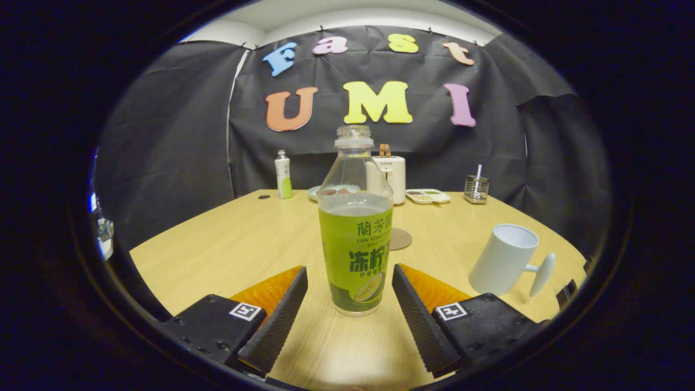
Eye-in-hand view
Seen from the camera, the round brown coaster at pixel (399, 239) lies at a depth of 0.324 m.
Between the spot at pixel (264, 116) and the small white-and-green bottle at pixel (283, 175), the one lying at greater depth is the spot at pixel (264, 116).
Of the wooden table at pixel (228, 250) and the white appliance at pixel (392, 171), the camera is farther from the white appliance.
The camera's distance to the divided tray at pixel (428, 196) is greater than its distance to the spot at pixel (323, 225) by 0.443 m.
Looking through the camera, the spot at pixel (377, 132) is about 0.774 m away.
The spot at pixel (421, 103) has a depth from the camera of 0.704 m.
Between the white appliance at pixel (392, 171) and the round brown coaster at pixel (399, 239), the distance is 0.260 m.
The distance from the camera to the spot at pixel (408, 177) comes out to 0.813 m.
